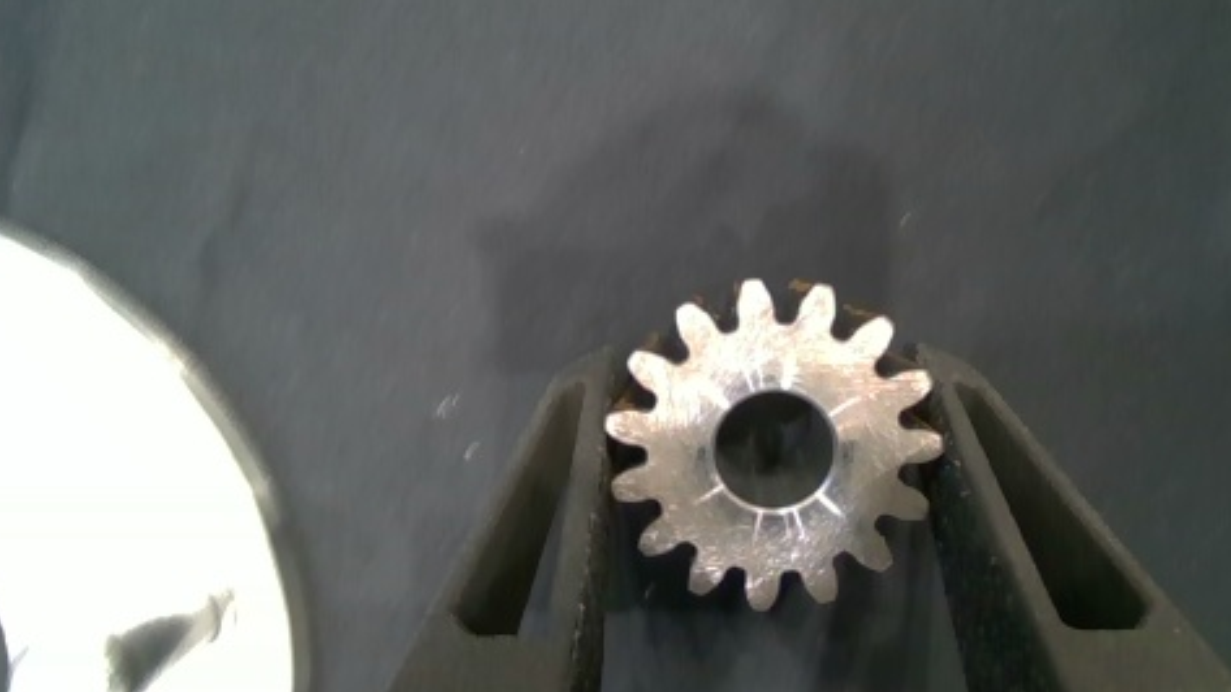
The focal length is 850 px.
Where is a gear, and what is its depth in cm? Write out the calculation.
Location: (771, 435)
Edges: (755, 281), (789, 570)
Apparent span = √((789 - 755)² + (570 - 281)²) = 291 px
Physical span ≈ 3.7 cm
Distance = focal length · physical span / apparent span = 850 · 3.7 / 291 = 10.8 cm
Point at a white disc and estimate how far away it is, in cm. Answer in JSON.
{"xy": [37, 430], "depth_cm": 12.6}
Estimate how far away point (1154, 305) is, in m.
0.126
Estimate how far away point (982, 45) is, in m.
0.121
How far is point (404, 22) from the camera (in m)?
0.122
